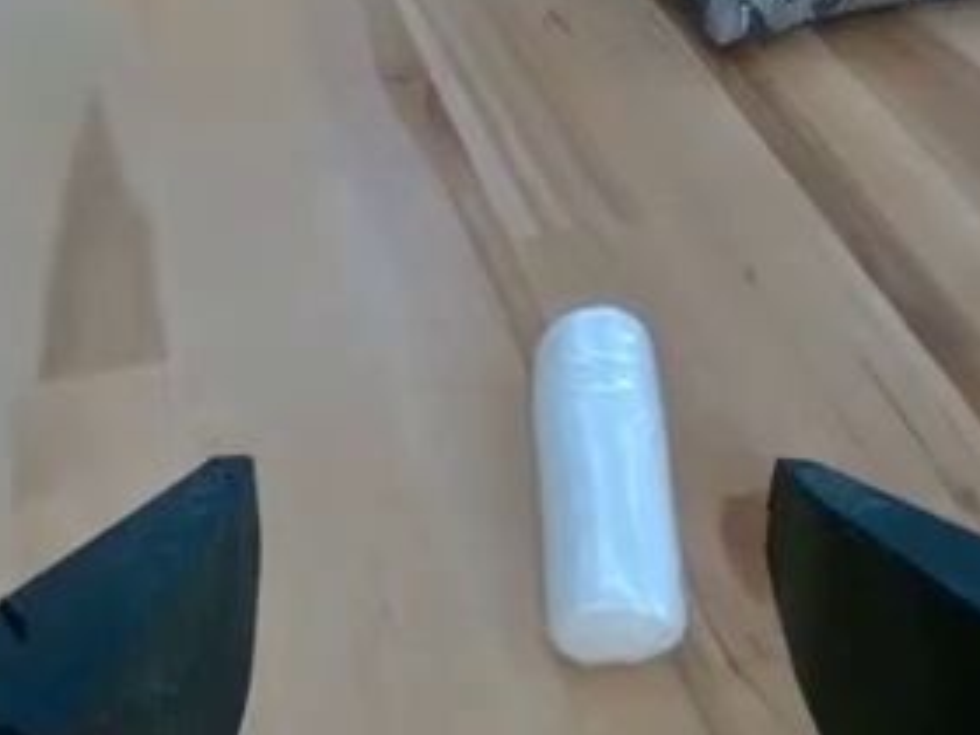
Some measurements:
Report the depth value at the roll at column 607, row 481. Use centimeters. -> Approximately 22.6 cm.
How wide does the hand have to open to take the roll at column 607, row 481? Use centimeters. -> Approximately 2.8 cm.
